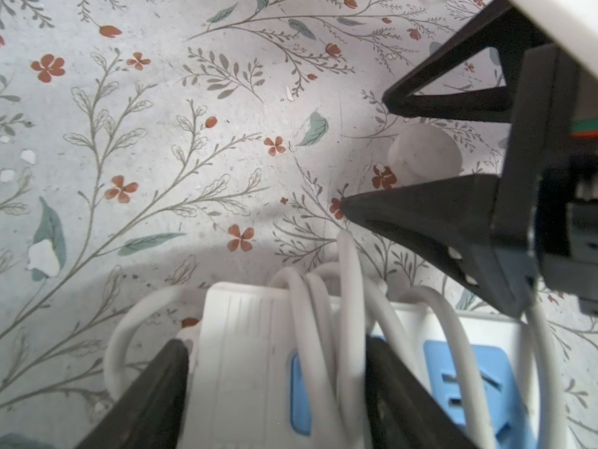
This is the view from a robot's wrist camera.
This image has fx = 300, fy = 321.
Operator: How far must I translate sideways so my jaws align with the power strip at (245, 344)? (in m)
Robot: Left by 0.011 metres.
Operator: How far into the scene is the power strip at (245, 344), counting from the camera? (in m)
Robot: Around 0.090 metres.
